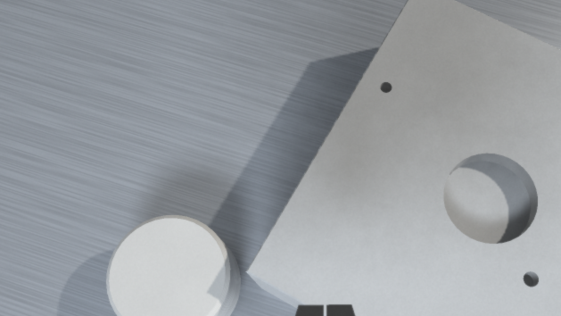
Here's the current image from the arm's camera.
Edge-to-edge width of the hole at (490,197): 31 mm
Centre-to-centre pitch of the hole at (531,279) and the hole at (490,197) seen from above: 29 mm
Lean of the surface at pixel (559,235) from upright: 90°
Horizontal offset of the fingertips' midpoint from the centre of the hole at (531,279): 66 mm
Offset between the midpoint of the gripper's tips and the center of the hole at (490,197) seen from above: 67 mm
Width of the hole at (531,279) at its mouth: 5 mm
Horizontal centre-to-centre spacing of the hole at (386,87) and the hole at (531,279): 79 mm
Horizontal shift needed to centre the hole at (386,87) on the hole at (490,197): 51 mm
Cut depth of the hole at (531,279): 6 mm
